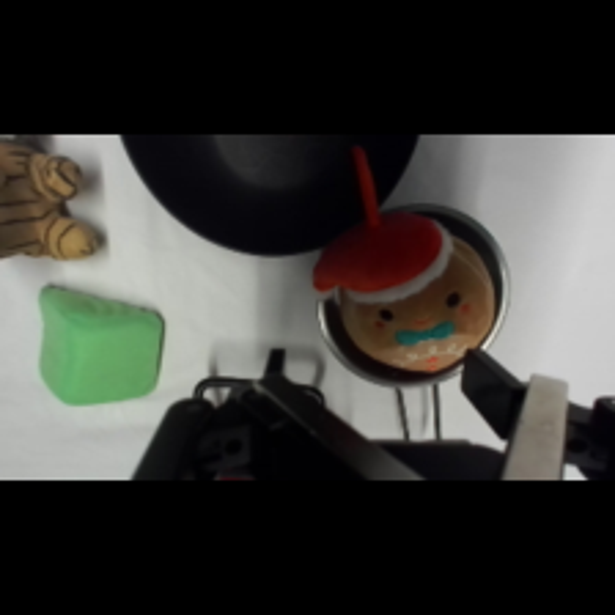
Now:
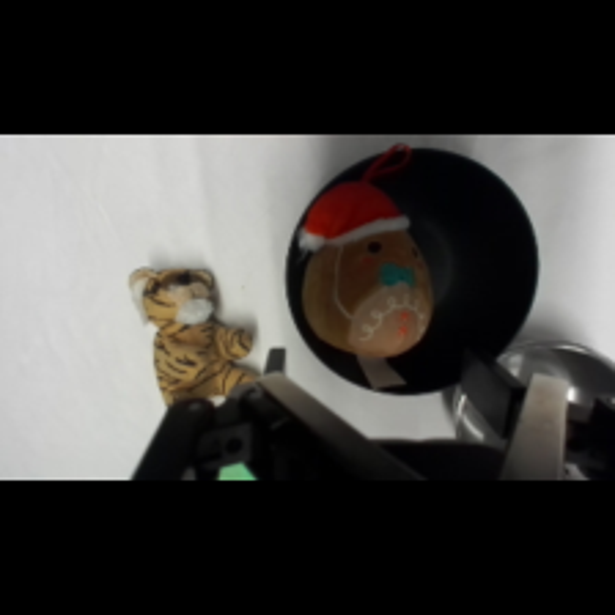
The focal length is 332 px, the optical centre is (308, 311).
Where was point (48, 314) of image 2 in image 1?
out of view
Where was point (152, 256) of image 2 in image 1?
out of view
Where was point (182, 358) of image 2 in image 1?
out of view
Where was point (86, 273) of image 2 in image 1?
out of view
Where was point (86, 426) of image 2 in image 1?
out of view
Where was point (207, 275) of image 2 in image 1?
out of view
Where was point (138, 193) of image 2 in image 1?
out of view
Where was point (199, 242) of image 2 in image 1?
out of view
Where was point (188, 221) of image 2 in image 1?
out of view
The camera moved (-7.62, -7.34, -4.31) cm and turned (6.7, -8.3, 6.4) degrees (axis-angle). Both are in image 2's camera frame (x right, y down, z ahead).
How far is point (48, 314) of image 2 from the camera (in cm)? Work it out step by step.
In image 1: out of view, so can't triangulate
Depth by eye ≈ 34.0 cm
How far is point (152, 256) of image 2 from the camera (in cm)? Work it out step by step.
In image 1: out of view, so can't triangulate
Depth by eye ≈ 31.5 cm
